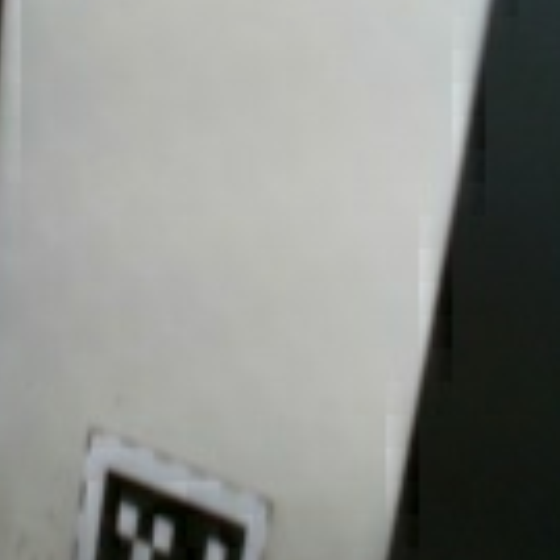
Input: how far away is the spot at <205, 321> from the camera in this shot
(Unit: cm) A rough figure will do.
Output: It's about 9 cm away.
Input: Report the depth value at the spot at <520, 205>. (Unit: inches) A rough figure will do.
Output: Maybe 8 in.
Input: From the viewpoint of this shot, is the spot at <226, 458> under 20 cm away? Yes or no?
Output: Yes
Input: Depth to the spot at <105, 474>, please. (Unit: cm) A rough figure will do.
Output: 9 cm, roughly.
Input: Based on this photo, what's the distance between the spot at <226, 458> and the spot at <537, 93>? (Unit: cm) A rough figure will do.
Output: It comes to 15 cm.
